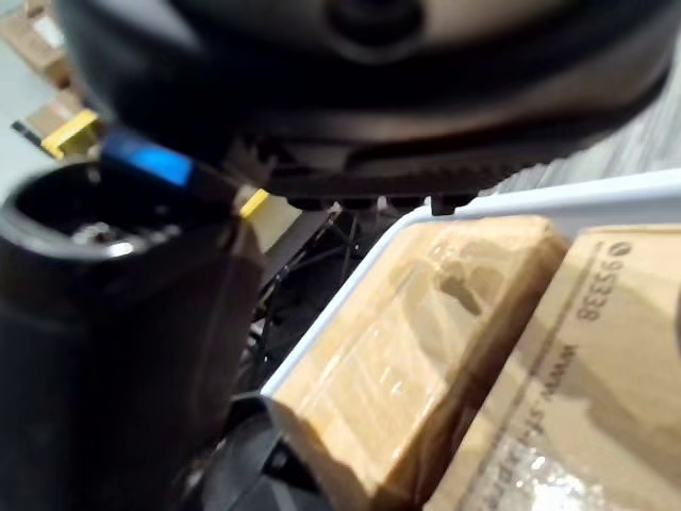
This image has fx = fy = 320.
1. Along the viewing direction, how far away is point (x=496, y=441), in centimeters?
12.6 cm
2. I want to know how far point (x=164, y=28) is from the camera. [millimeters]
39 mm
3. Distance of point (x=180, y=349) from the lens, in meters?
0.063 m
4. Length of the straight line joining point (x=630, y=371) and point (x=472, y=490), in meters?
0.071 m
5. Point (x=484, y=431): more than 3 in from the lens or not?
yes
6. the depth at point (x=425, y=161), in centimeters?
6.1 cm
